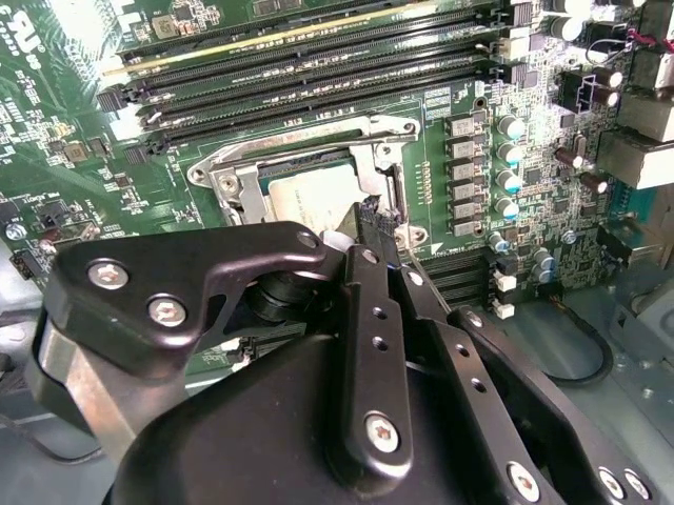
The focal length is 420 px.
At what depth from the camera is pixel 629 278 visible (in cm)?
22.2

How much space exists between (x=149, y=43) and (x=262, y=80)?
4.3cm

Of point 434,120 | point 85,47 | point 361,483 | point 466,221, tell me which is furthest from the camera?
point 466,221

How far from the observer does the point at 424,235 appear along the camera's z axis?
21.1cm

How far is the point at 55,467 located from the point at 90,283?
207mm

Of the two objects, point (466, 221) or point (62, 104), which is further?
point (466, 221)

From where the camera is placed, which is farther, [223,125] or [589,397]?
[589,397]

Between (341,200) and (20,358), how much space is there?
220 mm

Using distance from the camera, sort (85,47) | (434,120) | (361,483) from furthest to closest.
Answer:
(434,120) > (85,47) > (361,483)

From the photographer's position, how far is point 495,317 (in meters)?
0.243

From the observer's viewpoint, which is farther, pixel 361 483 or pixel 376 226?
pixel 376 226

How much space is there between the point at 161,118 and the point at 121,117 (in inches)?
0.65

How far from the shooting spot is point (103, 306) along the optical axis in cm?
6.8

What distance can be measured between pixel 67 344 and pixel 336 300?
6.0 centimetres

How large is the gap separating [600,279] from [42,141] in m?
0.292

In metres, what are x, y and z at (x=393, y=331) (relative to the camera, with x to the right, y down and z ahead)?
(0.013, 0.018, 0.092)

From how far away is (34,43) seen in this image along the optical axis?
149 mm

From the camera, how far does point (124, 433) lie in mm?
65

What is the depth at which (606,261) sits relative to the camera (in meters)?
0.234

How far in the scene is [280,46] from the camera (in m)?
0.157

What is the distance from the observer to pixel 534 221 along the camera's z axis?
0.216m

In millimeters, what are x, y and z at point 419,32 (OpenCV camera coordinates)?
(32, -83, 159)

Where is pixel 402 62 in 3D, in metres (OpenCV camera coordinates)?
(0.027, -0.074, 0.165)
